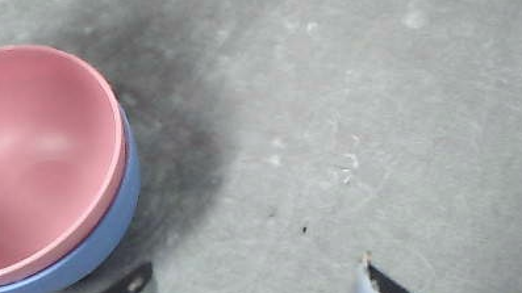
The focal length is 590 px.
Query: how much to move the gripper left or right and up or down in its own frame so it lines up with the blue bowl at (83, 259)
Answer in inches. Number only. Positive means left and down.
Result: (+3.6, +3.6)
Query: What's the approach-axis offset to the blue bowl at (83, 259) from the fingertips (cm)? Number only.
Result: 16.1
